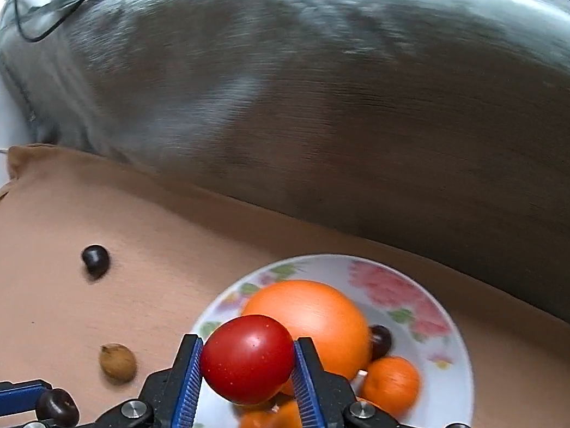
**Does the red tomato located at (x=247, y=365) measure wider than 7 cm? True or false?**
false

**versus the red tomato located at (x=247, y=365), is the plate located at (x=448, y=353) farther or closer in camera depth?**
farther

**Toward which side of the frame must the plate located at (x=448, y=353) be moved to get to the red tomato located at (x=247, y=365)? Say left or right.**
left

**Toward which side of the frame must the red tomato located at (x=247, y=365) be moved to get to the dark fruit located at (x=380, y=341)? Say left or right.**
right

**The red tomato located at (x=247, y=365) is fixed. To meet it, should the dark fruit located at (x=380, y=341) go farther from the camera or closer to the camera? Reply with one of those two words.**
closer

